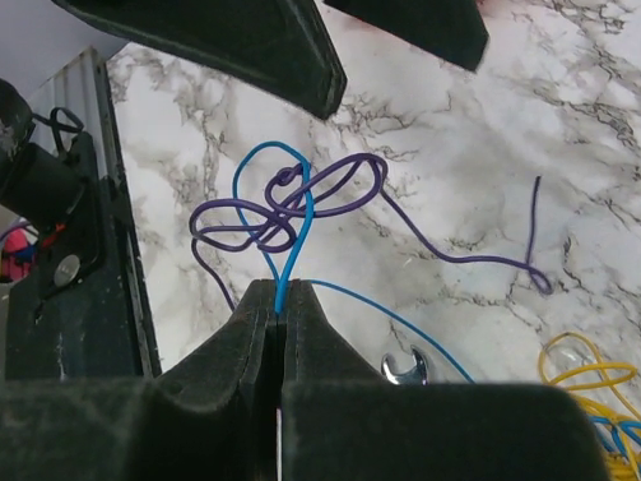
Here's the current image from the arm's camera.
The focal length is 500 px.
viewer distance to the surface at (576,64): 296 mm
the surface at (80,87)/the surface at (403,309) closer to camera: The surface at (403,309)
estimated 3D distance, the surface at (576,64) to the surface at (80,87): 552 mm
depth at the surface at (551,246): 252 mm
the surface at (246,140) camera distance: 403 mm
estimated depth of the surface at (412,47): 366 mm
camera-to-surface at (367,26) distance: 403 mm
